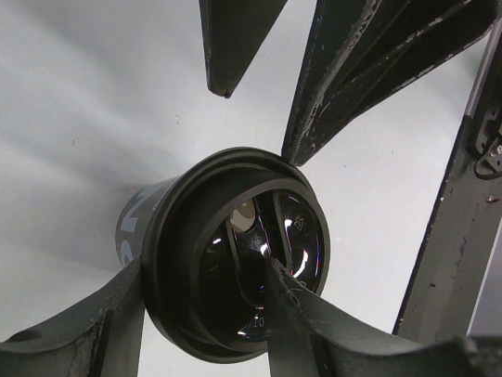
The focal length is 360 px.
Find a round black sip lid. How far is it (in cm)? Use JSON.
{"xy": [243, 208], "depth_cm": 14.1}
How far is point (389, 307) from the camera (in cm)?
35.0
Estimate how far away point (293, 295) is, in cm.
10.2
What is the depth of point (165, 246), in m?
0.135
